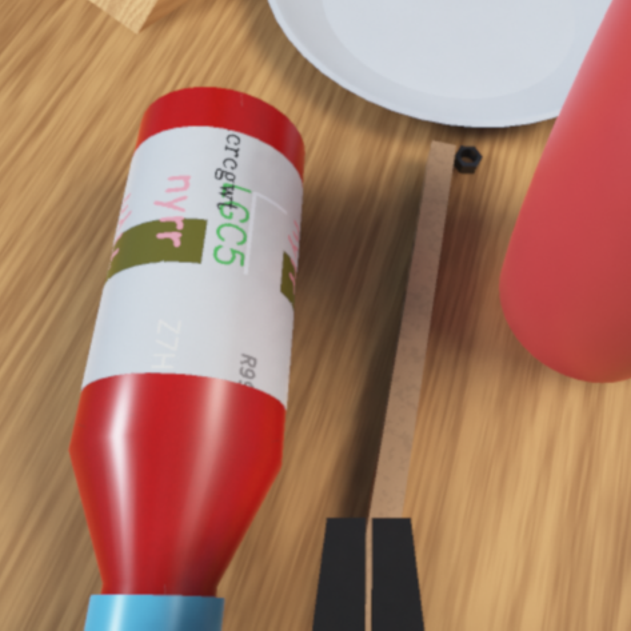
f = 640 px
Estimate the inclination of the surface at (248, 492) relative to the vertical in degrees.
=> approximately 25 deg
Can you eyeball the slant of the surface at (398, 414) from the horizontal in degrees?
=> approximately 0 deg
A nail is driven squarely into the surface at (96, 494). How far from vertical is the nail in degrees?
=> approximately 47 deg
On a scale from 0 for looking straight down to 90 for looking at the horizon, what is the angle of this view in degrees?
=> approximately 25 deg
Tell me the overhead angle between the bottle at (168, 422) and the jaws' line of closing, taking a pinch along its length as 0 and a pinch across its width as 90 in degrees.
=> approximately 89 deg
